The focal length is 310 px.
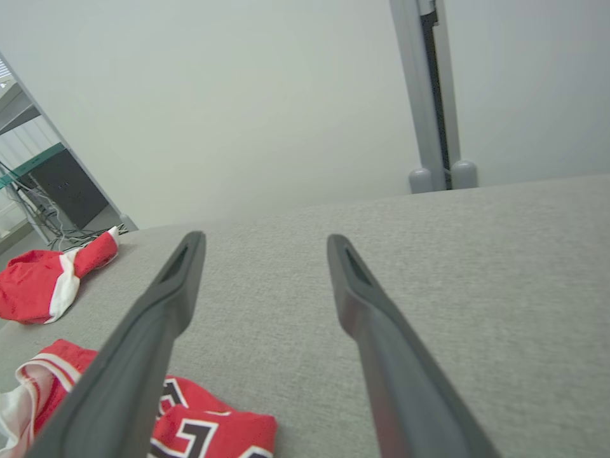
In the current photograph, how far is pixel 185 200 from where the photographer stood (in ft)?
2.810

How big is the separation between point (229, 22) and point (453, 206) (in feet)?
1.622

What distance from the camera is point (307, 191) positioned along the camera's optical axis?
0.707 metres

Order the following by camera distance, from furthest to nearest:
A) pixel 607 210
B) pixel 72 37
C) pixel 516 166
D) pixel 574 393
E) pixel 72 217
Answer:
pixel 72 217
pixel 72 37
pixel 516 166
pixel 607 210
pixel 574 393

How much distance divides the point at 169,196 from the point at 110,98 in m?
0.293

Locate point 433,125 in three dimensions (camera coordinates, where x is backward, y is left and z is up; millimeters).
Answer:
(-552, -217, 177)

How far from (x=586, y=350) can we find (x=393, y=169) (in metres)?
0.483

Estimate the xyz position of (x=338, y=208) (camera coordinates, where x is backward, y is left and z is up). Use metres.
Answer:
(-0.378, -0.040, 0.025)

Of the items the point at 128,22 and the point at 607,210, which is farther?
the point at 128,22

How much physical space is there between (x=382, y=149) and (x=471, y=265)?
15.83 inches

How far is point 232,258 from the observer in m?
0.345

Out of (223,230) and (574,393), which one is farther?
(223,230)

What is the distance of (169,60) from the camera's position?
1.987 ft

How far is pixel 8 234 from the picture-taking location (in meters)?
1.977

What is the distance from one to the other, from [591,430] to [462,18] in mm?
502

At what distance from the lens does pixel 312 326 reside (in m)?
0.231

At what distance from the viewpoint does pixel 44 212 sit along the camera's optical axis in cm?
161.4

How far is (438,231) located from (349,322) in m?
0.215

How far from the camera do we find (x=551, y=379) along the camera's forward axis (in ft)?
0.526

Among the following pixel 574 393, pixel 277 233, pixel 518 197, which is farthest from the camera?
pixel 277 233

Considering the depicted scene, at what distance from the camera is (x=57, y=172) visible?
5.369ft

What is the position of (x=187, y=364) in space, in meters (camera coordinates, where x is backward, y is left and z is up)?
(-0.236, 0.092, -0.107)

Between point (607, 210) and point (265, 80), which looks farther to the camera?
point (265, 80)
